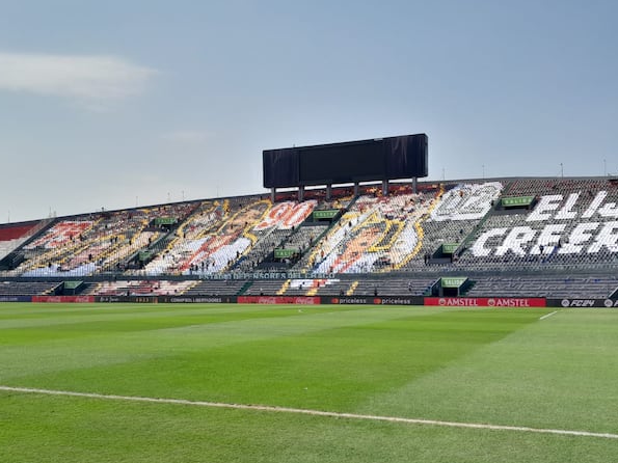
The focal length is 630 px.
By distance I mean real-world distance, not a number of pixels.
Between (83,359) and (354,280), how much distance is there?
4683 cm

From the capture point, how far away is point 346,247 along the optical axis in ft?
219

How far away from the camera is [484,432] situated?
724cm

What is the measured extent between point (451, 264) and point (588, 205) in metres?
15.5

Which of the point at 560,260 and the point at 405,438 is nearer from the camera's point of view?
the point at 405,438

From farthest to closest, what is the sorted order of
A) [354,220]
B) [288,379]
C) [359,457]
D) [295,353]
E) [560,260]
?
[354,220] > [560,260] > [295,353] > [288,379] > [359,457]

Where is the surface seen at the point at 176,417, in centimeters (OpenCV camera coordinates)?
(-169, 237, 797)

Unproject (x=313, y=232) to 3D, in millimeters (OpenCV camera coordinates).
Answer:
(466, 73, 72372)

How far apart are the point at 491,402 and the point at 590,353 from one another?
7.78 metres

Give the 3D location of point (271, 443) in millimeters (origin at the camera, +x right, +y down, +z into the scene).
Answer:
(-400, 2275, 6723)

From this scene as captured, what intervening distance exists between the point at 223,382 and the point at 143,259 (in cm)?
6665

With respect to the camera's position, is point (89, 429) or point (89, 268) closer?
point (89, 429)

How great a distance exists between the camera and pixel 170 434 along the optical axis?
712 cm

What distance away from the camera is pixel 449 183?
74318 mm

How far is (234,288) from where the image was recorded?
62919 millimetres

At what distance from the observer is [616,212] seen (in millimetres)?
59734

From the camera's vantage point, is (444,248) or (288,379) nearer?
(288,379)

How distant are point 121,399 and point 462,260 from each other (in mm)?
52750

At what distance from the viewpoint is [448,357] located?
1463cm

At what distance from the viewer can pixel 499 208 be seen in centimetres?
6689

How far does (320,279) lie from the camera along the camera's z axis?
61049 mm

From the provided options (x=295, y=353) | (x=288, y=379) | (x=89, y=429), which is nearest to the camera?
(x=89, y=429)

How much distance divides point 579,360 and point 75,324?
2001 cm
